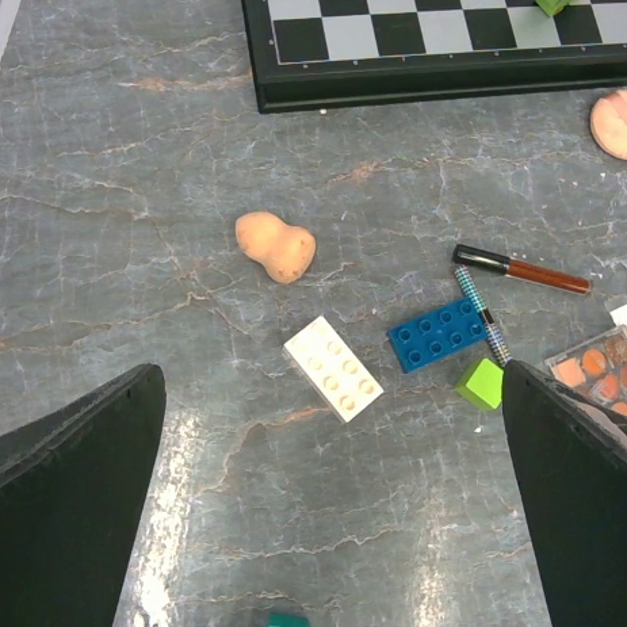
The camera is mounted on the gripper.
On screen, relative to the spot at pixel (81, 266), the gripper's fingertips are lower.
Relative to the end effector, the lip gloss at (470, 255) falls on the right.
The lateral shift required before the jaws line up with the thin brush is 11 cm right.
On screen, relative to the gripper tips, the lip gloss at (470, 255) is higher.
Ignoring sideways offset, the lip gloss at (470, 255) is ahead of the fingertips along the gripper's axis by 21 cm.
